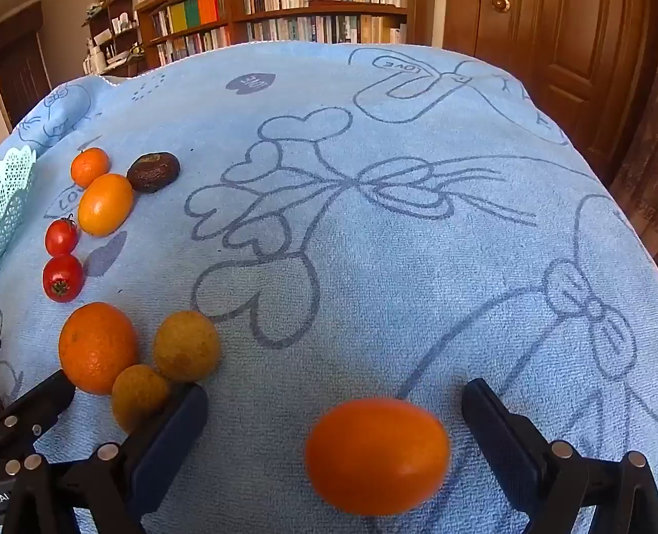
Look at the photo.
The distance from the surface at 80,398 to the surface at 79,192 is 20.7 cm.
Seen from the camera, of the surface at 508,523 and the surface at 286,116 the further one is the surface at 286,116.
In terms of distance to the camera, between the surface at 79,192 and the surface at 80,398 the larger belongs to the surface at 79,192.
